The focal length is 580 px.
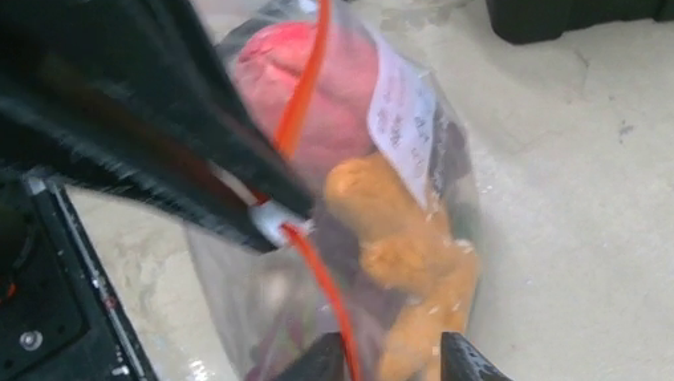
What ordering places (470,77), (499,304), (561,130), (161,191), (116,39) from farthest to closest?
(470,77)
(561,130)
(499,304)
(161,191)
(116,39)

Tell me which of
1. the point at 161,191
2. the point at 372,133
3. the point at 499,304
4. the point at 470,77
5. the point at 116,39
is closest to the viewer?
the point at 116,39

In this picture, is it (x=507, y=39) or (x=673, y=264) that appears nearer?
(x=673, y=264)

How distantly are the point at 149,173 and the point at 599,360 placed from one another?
1.036 ft

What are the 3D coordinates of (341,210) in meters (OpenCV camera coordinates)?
(0.002, 0.007, 0.199)

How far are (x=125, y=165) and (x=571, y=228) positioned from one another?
0.33 meters

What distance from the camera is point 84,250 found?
45.7cm

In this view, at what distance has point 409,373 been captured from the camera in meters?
0.25

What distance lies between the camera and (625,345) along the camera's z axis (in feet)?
1.12

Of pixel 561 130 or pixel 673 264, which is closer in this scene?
pixel 673 264

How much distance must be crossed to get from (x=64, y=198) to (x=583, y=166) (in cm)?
40.5

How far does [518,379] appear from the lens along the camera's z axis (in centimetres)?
35.1

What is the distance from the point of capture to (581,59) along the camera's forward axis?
17.07 inches

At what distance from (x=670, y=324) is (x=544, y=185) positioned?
123 millimetres

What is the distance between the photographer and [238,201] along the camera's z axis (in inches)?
5.87

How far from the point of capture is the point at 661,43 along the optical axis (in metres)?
0.42

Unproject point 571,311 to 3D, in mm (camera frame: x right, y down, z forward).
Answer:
(152, 79, 359)

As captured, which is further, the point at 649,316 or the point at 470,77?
the point at 470,77

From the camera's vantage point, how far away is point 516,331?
0.36 m

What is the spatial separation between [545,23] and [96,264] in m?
0.38

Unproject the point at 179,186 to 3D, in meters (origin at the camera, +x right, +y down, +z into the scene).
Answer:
(-0.035, -0.001, 0.134)

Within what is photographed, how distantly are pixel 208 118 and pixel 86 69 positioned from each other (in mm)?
25

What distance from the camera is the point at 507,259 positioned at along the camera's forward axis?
0.38 metres
